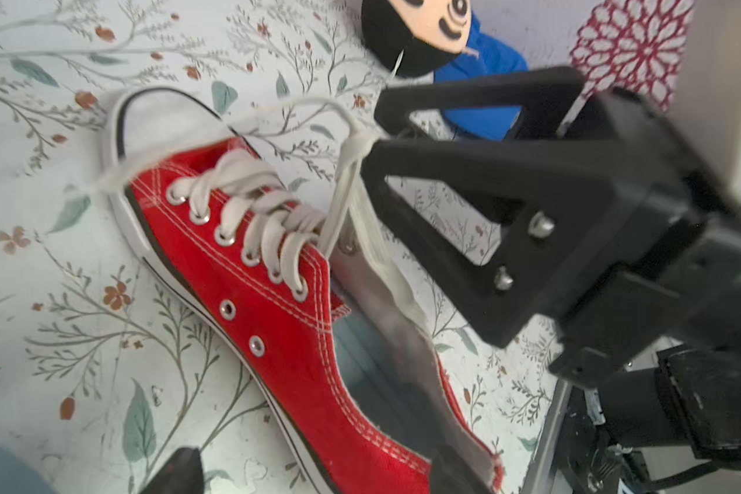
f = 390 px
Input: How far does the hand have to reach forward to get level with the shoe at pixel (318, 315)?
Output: approx. 5.7 cm
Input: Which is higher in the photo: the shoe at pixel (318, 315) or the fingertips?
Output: the shoe at pixel (318, 315)
